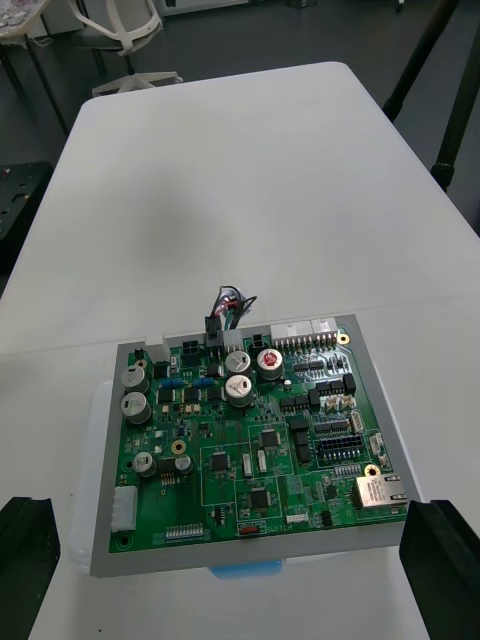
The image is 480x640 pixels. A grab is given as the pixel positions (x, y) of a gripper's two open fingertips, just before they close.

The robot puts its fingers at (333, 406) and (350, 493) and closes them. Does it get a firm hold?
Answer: No

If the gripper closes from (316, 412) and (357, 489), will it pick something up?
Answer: No

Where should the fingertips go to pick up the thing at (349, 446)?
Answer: [[335, 424], [345, 471]]

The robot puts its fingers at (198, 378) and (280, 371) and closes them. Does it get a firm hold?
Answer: No

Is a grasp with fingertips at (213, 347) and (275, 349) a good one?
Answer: No

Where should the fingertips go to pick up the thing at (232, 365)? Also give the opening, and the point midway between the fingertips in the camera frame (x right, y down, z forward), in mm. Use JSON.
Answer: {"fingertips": [[236, 348], [246, 421]], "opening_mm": 60, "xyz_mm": [5, 44, 282]}

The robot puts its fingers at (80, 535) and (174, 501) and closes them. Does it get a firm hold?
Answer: Yes

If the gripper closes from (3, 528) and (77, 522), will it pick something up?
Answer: No

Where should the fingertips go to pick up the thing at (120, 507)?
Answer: [[99, 512], [155, 505]]

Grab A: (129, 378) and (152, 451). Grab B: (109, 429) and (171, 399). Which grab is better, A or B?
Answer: B

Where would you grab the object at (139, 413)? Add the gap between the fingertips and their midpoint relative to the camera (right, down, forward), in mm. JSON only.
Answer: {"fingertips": [[106, 428], [171, 395]], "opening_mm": 50, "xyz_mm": [-66, 64, 276]}

